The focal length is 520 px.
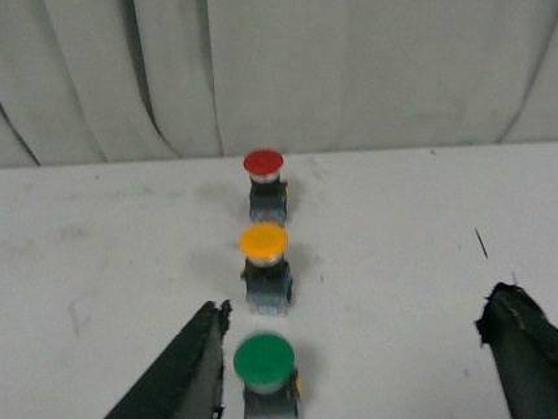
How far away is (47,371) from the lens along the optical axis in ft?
1.361

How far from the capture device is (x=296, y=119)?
572 millimetres

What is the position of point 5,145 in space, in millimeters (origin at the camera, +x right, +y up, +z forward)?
(-320, 75, 606)

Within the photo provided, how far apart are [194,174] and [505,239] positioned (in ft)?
1.117

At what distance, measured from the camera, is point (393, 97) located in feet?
1.806

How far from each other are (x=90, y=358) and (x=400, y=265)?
0.908 feet

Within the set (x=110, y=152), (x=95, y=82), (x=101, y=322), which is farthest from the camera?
(x=110, y=152)

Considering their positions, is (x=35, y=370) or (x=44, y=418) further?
(x=35, y=370)

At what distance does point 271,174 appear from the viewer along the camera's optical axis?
0.476 metres

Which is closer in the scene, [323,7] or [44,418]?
[44,418]

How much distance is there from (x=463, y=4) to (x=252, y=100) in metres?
0.229

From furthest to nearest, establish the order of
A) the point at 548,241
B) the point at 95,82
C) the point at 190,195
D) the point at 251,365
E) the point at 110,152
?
the point at 110,152, the point at 190,195, the point at 95,82, the point at 548,241, the point at 251,365

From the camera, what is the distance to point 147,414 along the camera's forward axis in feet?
0.231

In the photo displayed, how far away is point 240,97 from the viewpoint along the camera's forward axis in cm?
54.7

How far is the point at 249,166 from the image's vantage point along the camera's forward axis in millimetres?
478

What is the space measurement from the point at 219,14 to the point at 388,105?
205mm

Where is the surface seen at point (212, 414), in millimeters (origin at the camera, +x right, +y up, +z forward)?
(-11, -35, 90)

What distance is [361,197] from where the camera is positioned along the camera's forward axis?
0.550 metres

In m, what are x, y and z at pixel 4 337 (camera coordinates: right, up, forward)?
(-0.231, -0.108, 0.442)

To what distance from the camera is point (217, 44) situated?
0.496 meters

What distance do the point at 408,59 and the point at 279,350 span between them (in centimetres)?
33.2

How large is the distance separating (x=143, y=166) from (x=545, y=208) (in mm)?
447

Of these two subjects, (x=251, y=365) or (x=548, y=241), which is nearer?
(x=251, y=365)
